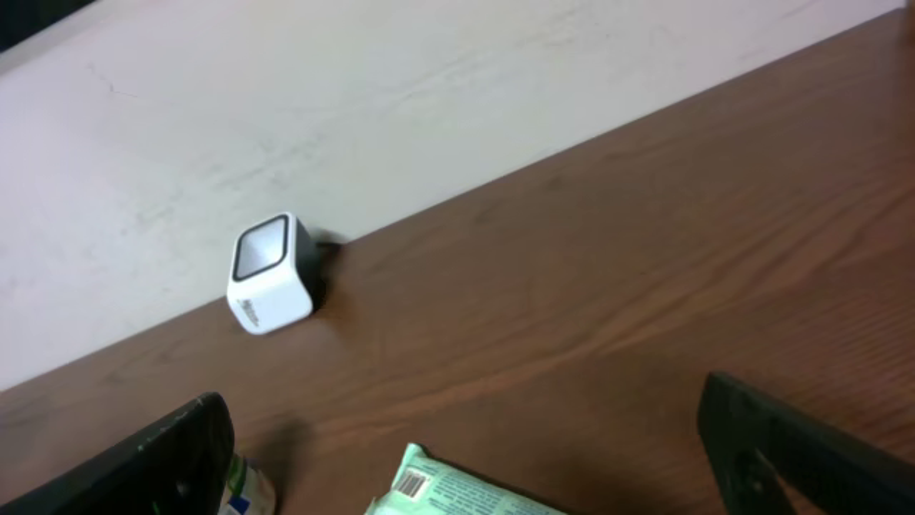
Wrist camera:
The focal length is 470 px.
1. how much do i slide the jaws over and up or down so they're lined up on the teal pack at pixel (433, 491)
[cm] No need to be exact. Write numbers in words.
left by one centimetre, down by fifteen centimetres
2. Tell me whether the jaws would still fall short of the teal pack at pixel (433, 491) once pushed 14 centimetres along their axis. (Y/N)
N
